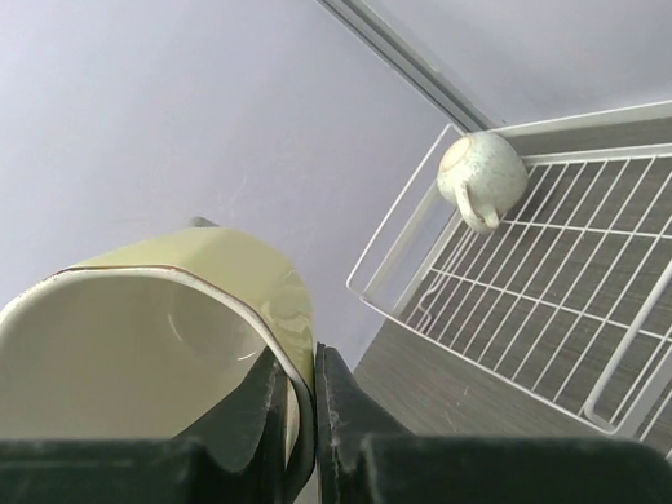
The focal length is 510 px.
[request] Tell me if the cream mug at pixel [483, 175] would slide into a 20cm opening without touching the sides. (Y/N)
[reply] Y.
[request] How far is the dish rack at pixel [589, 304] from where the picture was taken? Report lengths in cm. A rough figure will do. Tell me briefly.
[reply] About 50cm from the camera.
